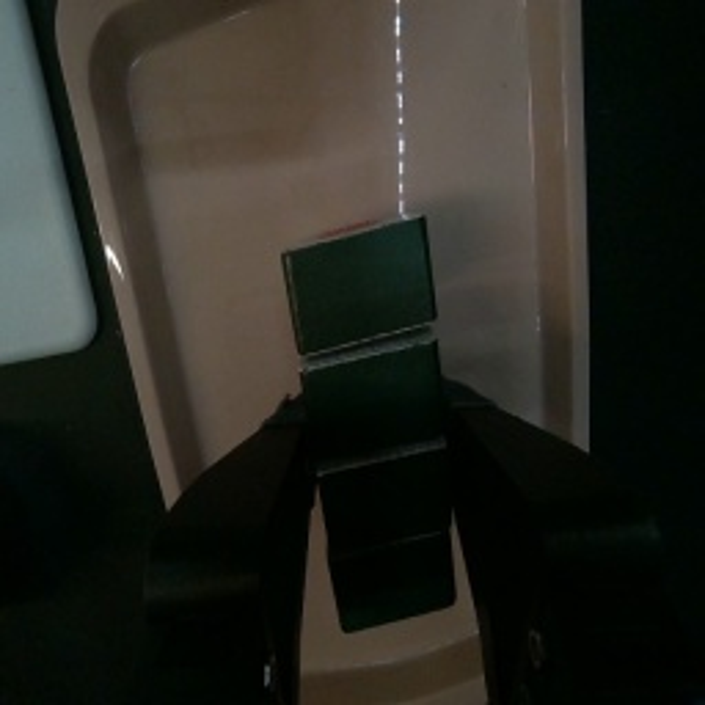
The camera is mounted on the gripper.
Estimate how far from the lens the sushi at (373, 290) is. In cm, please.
Roughly 10.3 cm
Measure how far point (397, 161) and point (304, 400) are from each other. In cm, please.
Roughly 7.5 cm
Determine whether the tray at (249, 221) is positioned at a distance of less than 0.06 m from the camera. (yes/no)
No
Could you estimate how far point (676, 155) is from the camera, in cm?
Roughly 15.3 cm
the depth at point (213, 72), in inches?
Roughly 5.4 in
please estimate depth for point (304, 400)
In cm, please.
Roughly 10.6 cm
